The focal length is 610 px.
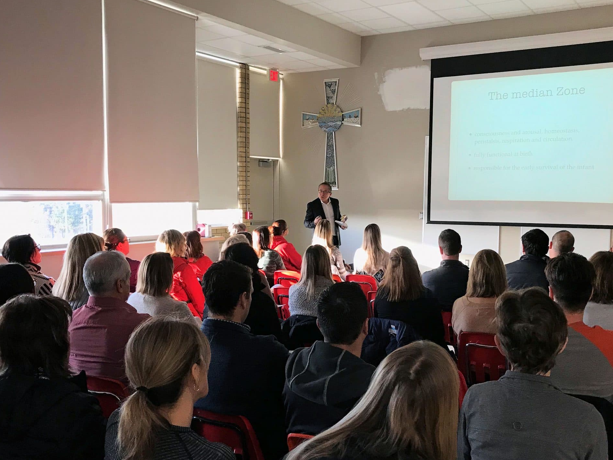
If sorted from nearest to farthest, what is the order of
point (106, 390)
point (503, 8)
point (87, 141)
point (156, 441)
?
point (156, 441), point (106, 390), point (87, 141), point (503, 8)

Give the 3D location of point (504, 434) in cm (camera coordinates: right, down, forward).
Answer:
(53, 54, 159)

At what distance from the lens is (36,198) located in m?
5.73

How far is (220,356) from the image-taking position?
2132 millimetres

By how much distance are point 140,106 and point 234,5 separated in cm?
169

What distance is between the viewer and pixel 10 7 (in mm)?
5243

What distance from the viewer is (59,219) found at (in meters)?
6.04

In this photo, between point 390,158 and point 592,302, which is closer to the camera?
point 592,302

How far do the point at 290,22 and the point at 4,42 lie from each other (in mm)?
3774

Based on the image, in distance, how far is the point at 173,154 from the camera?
23.0 ft

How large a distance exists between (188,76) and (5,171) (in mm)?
2537

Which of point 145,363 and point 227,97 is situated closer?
point 145,363

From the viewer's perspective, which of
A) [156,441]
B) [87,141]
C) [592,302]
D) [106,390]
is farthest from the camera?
[87,141]

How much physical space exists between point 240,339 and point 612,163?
6870 mm

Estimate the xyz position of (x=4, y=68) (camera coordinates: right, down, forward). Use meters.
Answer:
(-2.50, -1.33, 5.23)

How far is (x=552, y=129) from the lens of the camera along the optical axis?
7.94 metres

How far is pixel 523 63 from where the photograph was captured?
8093 millimetres

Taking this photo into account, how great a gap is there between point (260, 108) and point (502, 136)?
3.73m

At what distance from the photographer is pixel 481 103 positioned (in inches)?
331

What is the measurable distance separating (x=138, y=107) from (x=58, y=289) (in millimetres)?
3379

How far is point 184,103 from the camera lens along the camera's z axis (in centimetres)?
711

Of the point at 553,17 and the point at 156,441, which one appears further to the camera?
the point at 553,17

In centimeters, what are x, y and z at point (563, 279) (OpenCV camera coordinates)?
(103, 20, 243)
